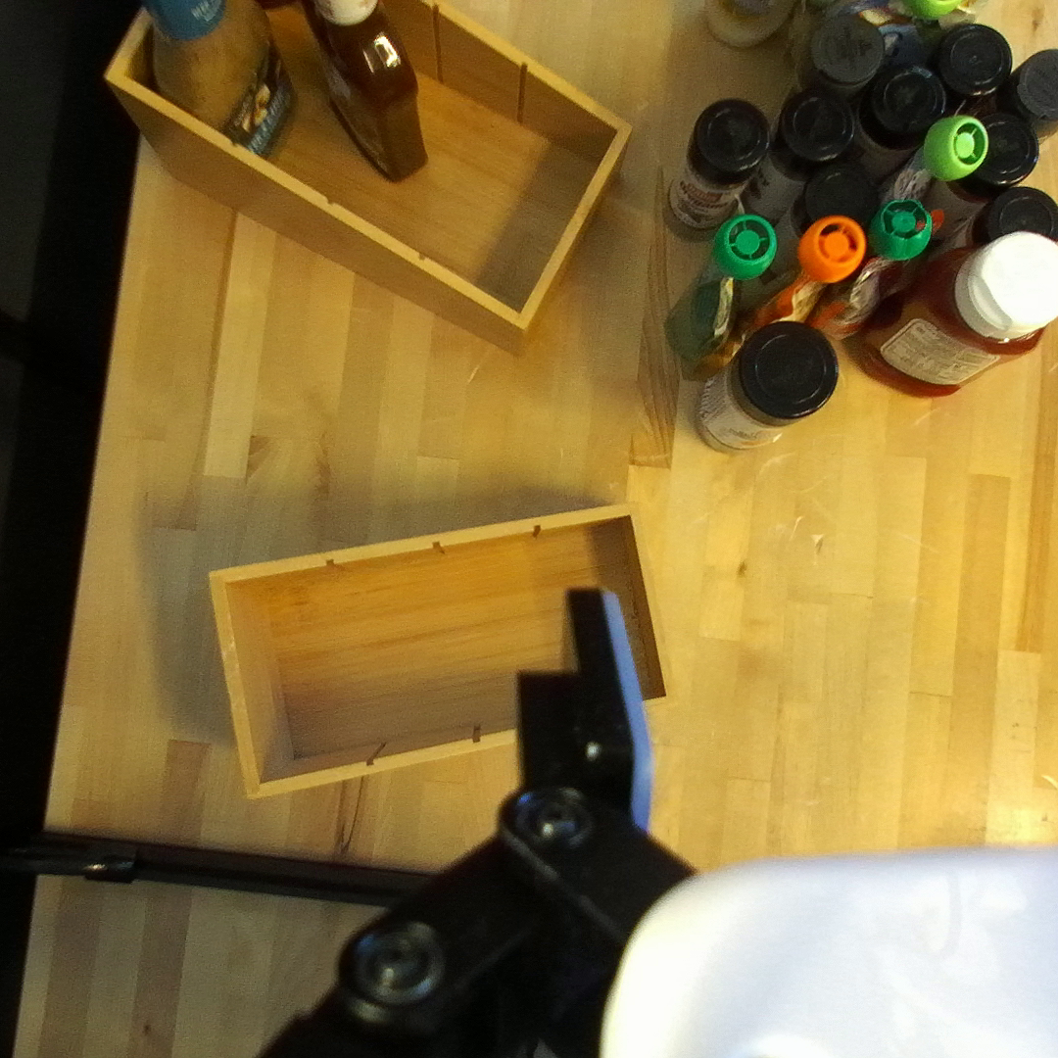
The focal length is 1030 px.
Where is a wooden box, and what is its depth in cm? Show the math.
Position in the image: (382, 637)
Endpoints: (227, 685), (650, 611)
Size in the image = √((650 - 227)² + (685 - 611)²) = 429 px
True size ≈ 26.3 cm
Distance = focal length · true size / size in the image = 1030 · 26.3 / 429 = 63.1 cm
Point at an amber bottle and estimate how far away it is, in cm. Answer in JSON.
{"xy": [369, 68], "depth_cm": 56.8}
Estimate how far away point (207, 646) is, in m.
0.680
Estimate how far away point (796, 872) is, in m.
0.079
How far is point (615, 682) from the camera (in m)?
0.121
